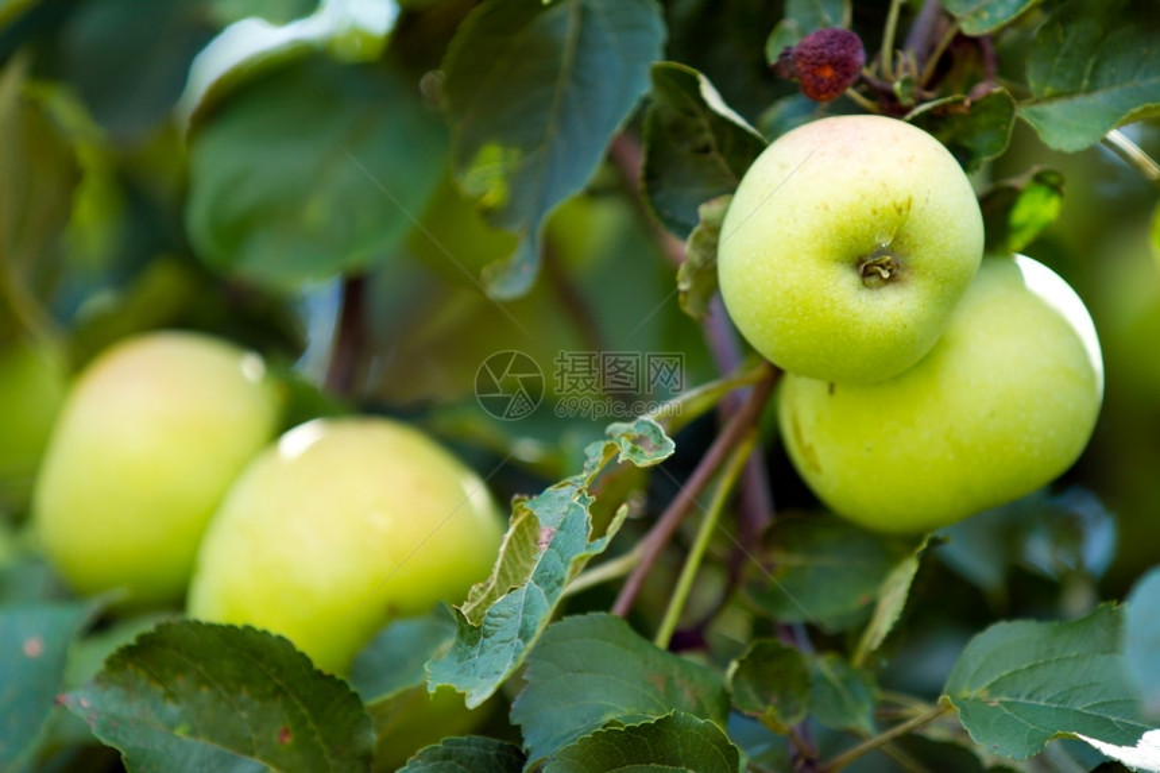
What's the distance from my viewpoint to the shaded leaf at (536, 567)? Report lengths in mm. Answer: 332 millimeters.
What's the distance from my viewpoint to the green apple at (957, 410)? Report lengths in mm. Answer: 357 millimeters.
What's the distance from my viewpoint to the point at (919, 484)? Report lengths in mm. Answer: 365 millimeters.
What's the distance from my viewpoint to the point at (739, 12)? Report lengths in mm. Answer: 429 millimeters.
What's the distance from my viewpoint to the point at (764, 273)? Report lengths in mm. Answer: 333 millimeters.
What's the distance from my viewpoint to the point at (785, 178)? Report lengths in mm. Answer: 333 millimeters.
